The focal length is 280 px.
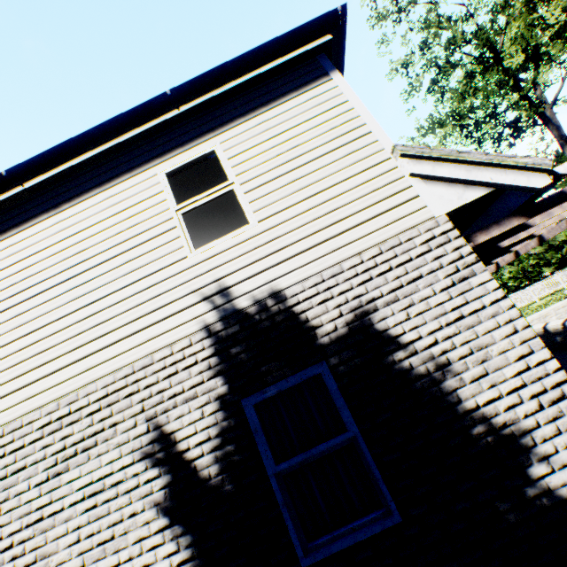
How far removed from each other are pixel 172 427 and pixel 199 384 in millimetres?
537

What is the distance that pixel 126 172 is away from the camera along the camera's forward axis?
4375 millimetres

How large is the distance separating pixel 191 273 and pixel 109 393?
1.74 meters

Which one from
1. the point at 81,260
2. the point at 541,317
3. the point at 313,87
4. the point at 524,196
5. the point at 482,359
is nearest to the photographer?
the point at 482,359

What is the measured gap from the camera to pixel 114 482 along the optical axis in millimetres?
3121

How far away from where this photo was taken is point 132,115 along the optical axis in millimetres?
4121

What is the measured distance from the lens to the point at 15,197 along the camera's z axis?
442 centimetres

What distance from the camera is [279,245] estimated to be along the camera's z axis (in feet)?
12.0

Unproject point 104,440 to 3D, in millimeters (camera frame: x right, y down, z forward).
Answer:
(-2067, 1811, 3266)

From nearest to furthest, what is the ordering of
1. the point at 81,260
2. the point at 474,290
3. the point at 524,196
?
the point at 474,290, the point at 524,196, the point at 81,260

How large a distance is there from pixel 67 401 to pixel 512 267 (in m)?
50.1

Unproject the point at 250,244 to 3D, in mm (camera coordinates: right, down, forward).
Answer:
(-435, -516, 3711)

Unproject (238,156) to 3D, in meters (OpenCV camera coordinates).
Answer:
(-0.65, -1.86, 4.15)

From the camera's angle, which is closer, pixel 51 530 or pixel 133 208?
pixel 51 530

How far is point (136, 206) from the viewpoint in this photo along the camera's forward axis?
4.16 metres

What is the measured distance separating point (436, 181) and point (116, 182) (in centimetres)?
456

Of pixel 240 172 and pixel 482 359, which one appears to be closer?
pixel 482 359

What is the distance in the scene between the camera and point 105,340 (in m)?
3.62

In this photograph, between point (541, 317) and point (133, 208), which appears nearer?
point (133, 208)

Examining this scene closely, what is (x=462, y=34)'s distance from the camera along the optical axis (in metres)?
16.1

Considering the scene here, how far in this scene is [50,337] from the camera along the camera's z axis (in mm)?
3748

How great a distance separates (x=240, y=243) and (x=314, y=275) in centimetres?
108

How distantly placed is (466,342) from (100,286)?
14.9 ft
